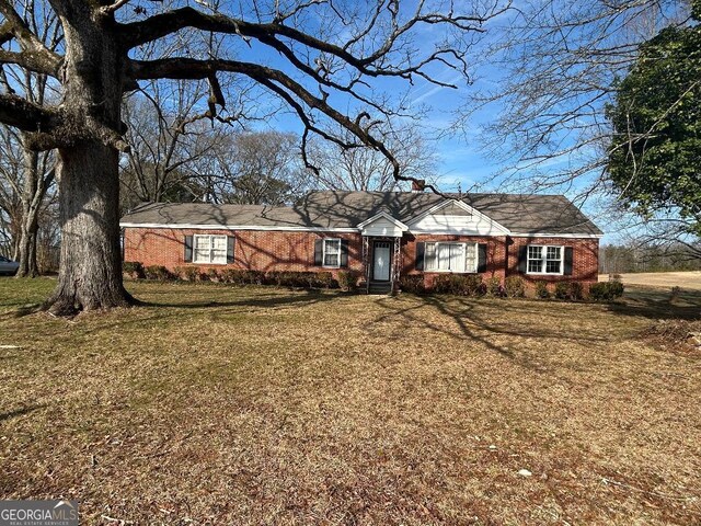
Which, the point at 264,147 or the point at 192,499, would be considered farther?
the point at 264,147

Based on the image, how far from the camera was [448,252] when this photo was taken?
17.8 metres

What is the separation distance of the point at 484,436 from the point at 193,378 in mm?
3454

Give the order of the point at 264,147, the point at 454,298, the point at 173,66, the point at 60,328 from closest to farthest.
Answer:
the point at 60,328, the point at 173,66, the point at 454,298, the point at 264,147

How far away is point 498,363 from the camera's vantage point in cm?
612

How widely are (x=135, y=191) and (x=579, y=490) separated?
120 ft

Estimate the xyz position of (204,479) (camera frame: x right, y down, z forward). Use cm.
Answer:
(-103, 153, 281)

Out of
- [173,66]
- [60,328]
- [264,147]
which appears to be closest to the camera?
[60,328]

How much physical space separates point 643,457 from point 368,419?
94.0 inches

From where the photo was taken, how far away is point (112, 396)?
4312 millimetres

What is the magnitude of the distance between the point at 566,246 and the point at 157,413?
1757 cm

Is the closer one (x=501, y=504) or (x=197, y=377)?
(x=501, y=504)

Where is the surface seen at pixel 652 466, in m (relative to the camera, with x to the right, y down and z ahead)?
(2.46, 1.66, 3.24)

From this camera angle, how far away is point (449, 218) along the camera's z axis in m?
17.8

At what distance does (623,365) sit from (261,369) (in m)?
5.57

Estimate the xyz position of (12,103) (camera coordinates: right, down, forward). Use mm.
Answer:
(-5901, -2783, 6930)

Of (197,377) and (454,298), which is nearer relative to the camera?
(197,377)

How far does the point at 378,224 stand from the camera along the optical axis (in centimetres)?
1773

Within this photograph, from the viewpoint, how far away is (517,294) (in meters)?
16.3

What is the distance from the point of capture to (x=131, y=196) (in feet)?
112

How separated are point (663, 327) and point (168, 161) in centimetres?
2777

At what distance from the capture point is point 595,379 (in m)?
5.47

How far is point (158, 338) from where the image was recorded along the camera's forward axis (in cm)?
688
